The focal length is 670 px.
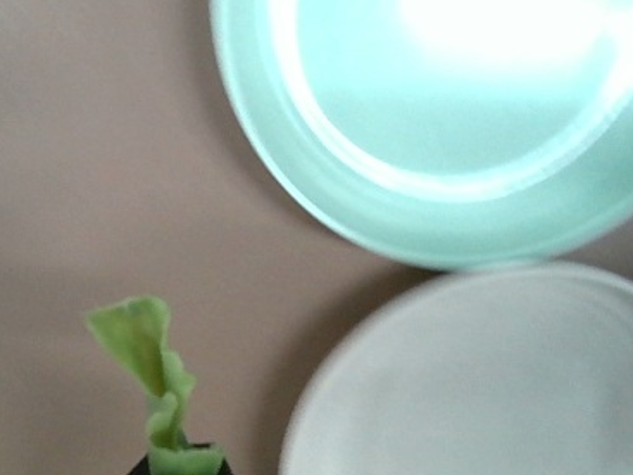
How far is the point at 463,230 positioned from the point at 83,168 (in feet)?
0.508

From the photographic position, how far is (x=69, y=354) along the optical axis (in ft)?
0.930

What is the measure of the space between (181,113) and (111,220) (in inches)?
2.10

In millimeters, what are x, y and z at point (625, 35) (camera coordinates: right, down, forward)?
(119, -79, 278)

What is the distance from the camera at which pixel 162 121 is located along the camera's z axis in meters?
0.263

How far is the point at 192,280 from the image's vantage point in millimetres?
283

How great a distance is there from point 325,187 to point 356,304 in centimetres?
6.3

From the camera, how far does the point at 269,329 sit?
295 millimetres

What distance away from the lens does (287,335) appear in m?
0.297

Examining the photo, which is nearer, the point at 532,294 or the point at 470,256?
the point at 470,256

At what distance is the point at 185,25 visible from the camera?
0.833 ft

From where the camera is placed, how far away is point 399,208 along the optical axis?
27.3 cm

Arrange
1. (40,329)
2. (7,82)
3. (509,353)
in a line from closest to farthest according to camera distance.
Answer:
(7,82), (40,329), (509,353)

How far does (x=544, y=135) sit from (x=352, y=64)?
0.084m

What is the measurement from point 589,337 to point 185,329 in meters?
0.177

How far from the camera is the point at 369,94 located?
26.7cm

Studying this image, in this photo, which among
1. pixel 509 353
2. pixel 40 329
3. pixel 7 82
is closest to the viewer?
pixel 7 82

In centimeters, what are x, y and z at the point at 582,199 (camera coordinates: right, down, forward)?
(10.4, -1.5, 28.1)

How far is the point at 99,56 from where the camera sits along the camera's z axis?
0.825 feet

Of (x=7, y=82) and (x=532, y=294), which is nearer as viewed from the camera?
(x=7, y=82)

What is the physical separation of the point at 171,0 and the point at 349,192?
0.100 meters

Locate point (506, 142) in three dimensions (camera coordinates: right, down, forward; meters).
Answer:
(0.075, -0.038, 0.282)

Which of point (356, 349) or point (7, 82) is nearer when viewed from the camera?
point (7, 82)
